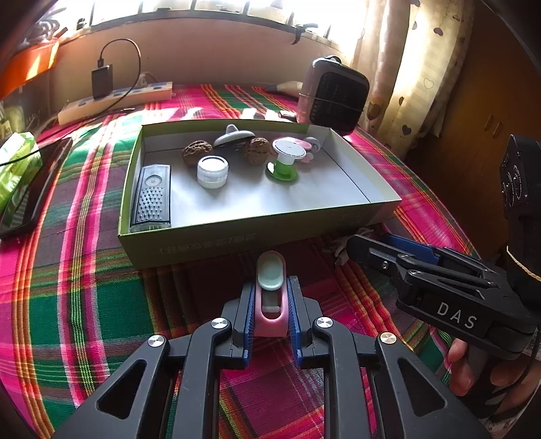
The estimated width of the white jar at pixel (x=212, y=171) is 1 inch.
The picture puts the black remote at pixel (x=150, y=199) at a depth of 5 inches.
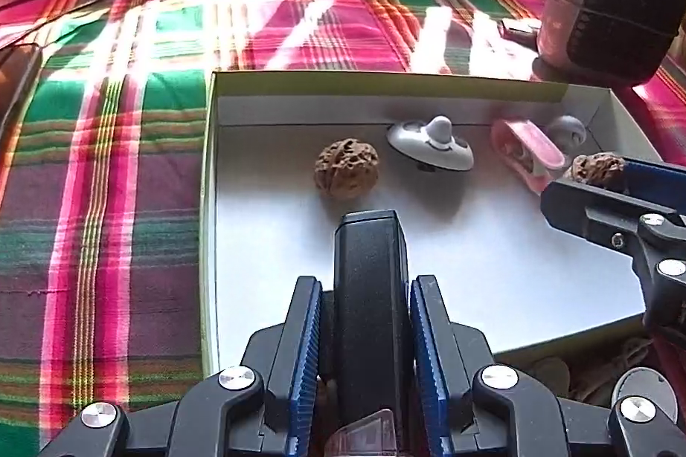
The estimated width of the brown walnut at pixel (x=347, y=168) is 1 inch.
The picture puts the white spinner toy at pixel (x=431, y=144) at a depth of 8 inches.
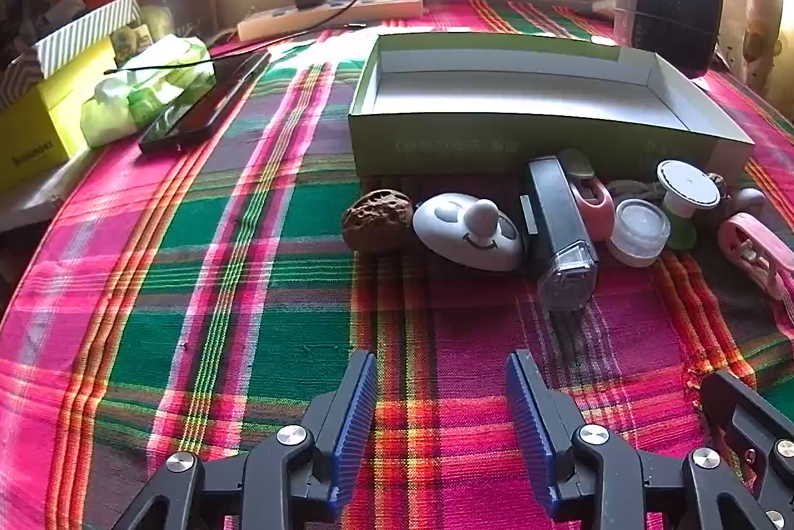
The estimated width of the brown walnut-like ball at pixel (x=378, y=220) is 1 inch.
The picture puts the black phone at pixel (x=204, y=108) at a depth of 11 inches.
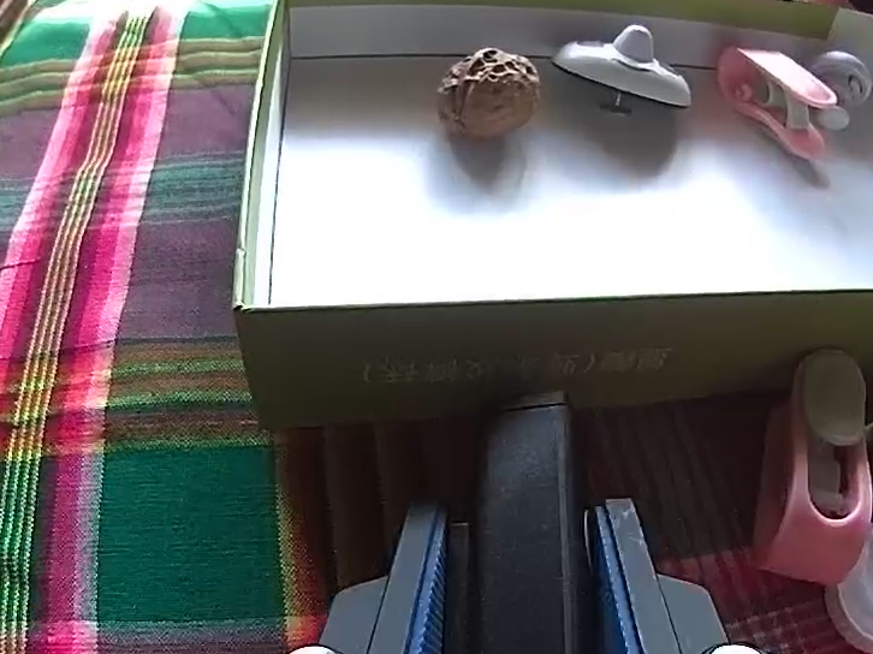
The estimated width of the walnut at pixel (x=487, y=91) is 1 inch.
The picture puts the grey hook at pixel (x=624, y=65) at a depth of 8 inches.
